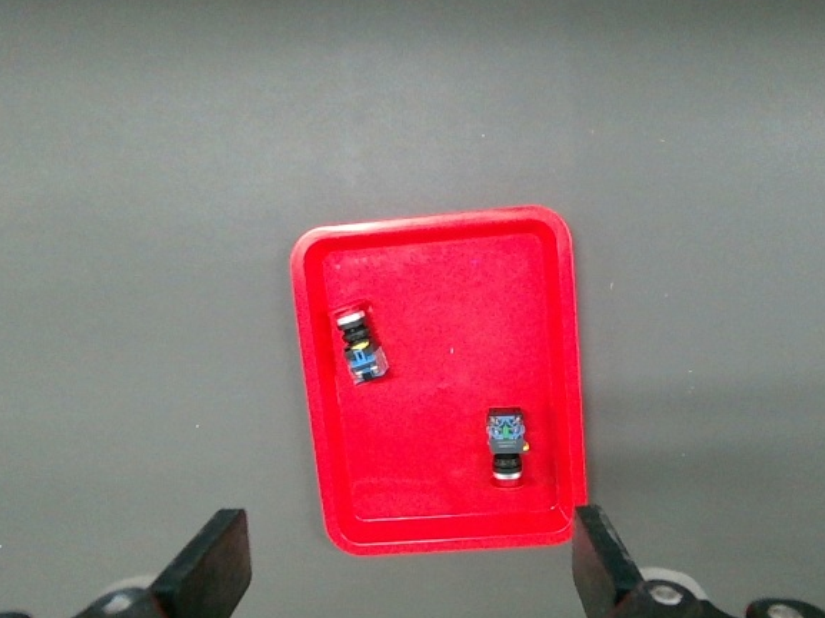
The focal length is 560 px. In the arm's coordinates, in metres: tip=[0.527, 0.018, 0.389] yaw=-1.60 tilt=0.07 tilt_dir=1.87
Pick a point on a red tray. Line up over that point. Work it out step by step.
Red tray: pixel (466, 299)
Going straight down, the gripper lands at: (464, 351)
Gap right in the image: about 0.003 m
Gap up in the image: about 0.052 m
Image right, in the arm's axes = (cos(yaw), sin(yaw)) = (cos(-1.60), sin(-1.60)) = (-0.029, -1.000)
Image up, in the arm's axes = (-sin(yaw), cos(yaw)) = (1.000, -0.029)
Move = gap right * image right + gap up * image up = 0.003 * (-0.029, -1.000) + 0.052 * (1.000, -0.029) = (0.052, -0.005) m
New position = tip + move = (0.527, 0.018) + (0.052, -0.005) = (0.579, 0.013) m
Length of the move = sqrt(0.052^2 + (-0.005)^2) = 0.052 m
Lined up already (within 0.02 m)? 0.052 >= 0.02, so no
